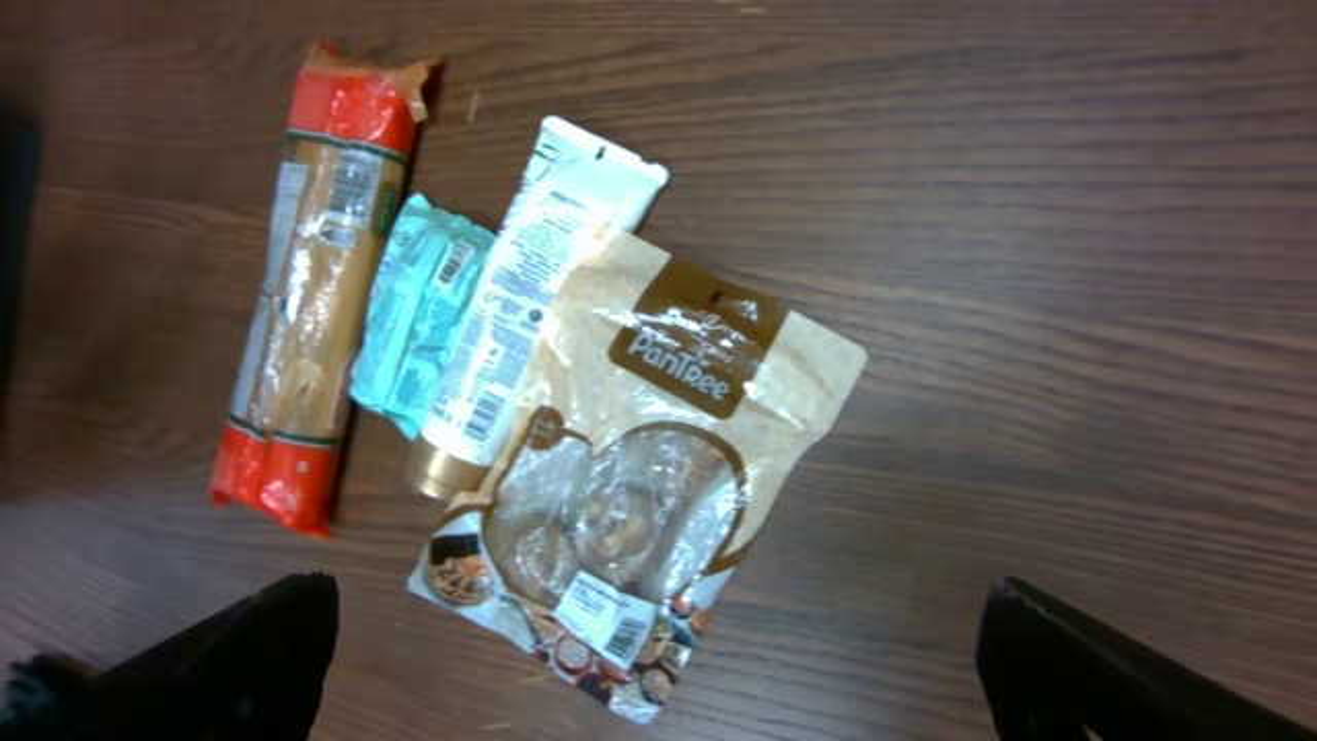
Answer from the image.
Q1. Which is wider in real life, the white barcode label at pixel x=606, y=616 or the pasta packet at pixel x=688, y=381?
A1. The pasta packet

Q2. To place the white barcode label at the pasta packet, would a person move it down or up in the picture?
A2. Up

